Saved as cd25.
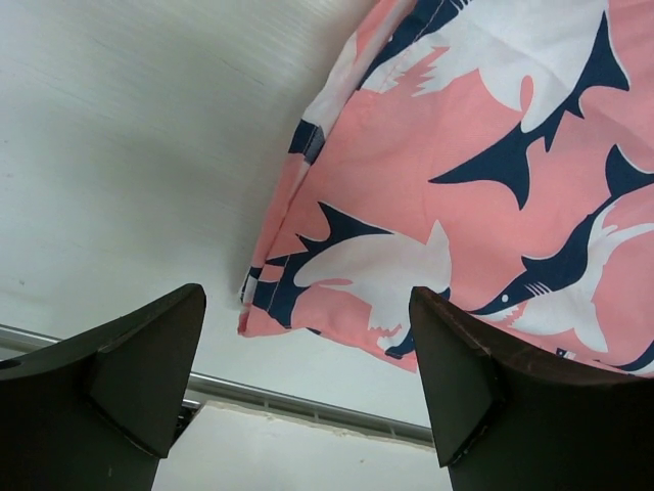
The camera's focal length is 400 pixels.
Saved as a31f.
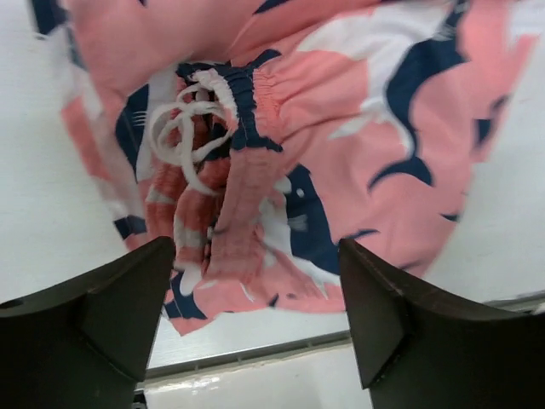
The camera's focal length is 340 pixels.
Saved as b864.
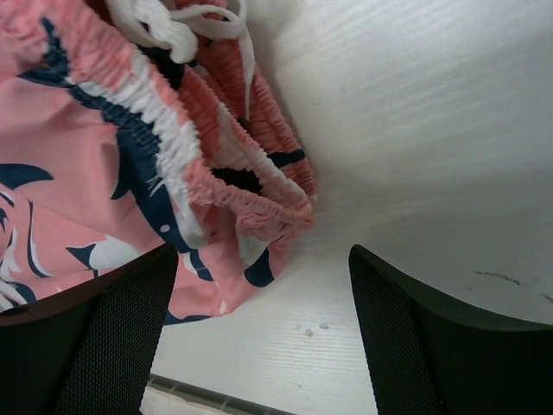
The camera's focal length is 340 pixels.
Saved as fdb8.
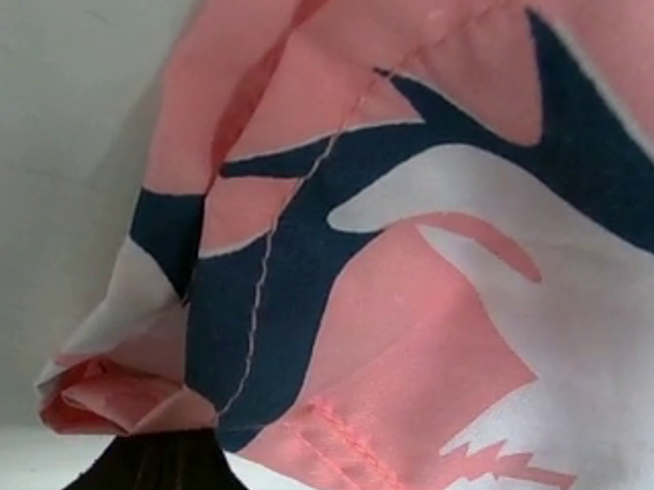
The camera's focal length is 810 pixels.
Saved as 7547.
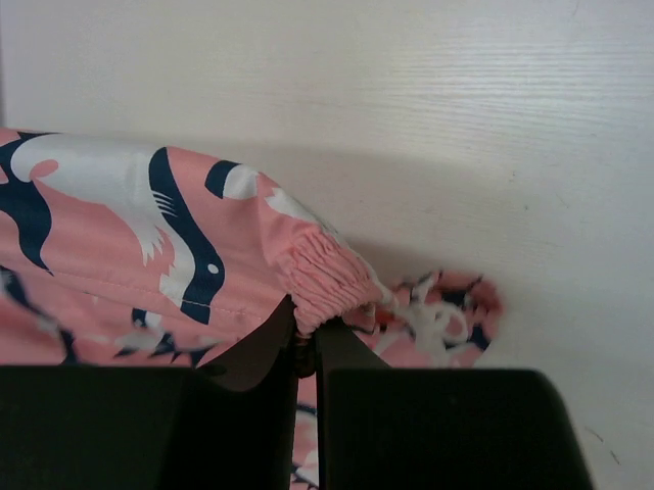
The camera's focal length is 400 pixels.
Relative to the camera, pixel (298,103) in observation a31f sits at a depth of 16 cm.
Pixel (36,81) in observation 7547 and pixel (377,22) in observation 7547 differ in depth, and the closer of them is pixel (377,22) in observation 7547.
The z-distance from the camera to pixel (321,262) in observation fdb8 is 11 cm.
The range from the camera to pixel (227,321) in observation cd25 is 27 cm.
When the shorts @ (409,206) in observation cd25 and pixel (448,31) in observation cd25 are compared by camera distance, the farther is the shorts @ (409,206) in observation cd25.
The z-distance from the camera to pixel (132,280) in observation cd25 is 24 cm.
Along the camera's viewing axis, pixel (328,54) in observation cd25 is 17 cm out.
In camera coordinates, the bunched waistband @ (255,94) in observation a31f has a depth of 16 cm.
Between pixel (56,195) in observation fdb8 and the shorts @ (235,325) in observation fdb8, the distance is 3 cm.
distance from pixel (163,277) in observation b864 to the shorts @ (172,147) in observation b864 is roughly 5 cm
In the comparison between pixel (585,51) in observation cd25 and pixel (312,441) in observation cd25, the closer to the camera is pixel (585,51) in observation cd25.
